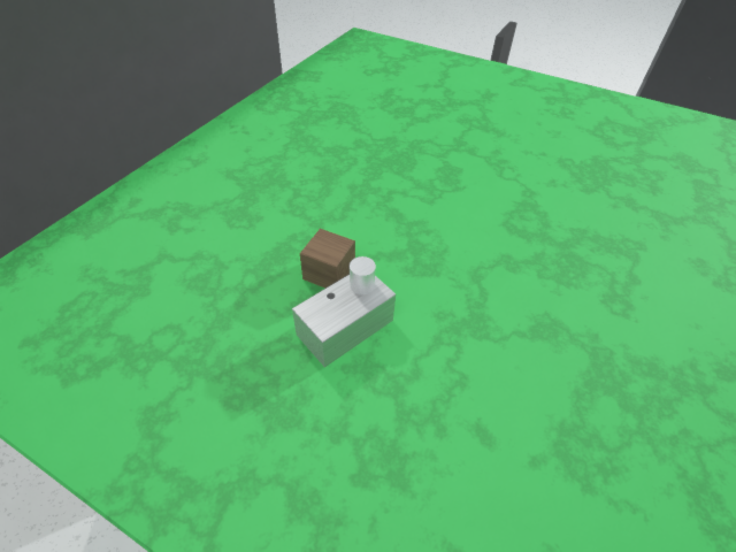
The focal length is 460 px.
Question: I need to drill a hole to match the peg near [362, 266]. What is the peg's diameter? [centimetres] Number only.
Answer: 2.0

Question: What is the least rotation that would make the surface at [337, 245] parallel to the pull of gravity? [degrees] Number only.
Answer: 90

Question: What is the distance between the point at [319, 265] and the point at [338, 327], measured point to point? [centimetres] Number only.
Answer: 7.3

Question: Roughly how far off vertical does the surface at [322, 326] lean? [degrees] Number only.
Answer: 90

